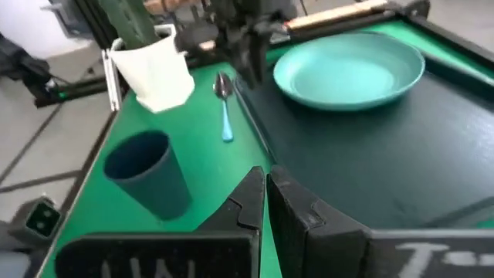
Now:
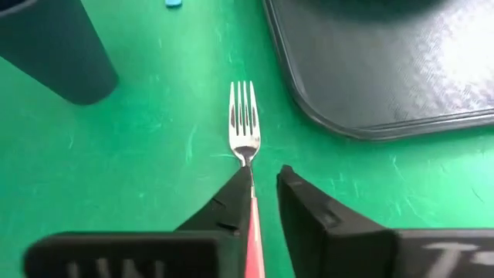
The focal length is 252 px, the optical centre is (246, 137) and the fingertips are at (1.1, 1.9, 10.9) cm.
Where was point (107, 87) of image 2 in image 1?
[184, 205]
